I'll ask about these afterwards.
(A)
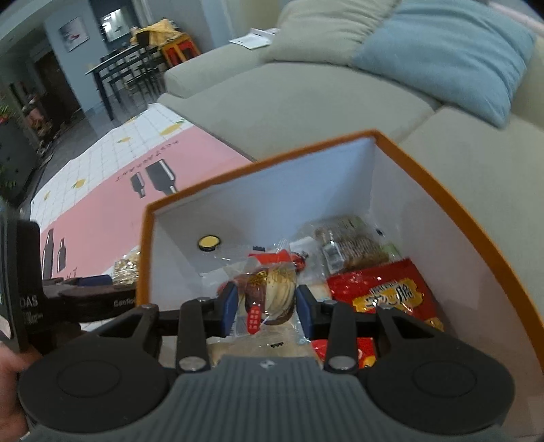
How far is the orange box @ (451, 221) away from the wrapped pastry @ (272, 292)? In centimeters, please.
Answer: 13.0 cm
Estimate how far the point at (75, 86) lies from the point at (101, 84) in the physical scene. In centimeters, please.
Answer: 171.6 cm
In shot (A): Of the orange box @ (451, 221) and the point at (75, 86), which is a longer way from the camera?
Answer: The point at (75, 86)
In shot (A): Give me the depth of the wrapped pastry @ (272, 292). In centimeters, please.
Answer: 13.2 cm
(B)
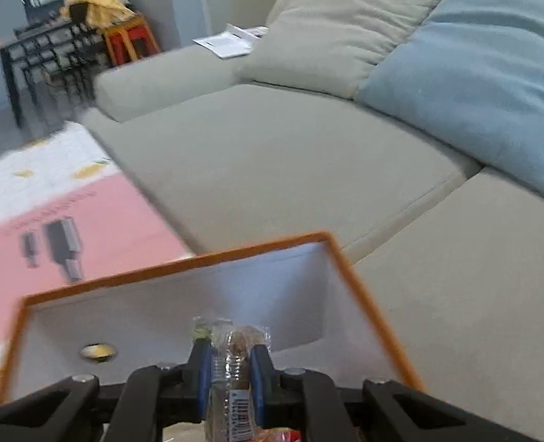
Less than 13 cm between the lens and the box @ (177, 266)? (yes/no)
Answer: No
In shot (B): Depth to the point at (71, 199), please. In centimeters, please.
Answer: 56.1 cm
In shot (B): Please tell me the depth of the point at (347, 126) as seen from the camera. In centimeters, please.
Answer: 63.9 cm
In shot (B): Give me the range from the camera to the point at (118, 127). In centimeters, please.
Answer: 83.0 cm
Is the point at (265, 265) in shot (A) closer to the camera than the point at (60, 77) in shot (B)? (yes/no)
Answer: Yes
